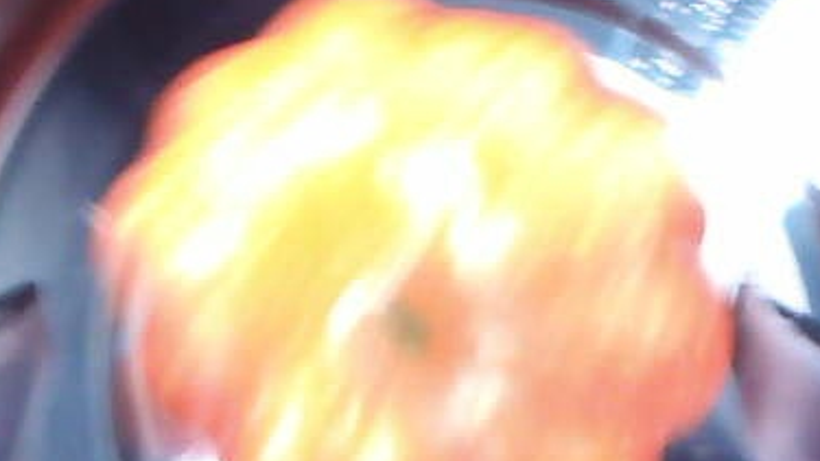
To center the gripper's aim on the blurred orange pumpkin located at <418, 298>, which vertical direction in the camera picture? Answer: up
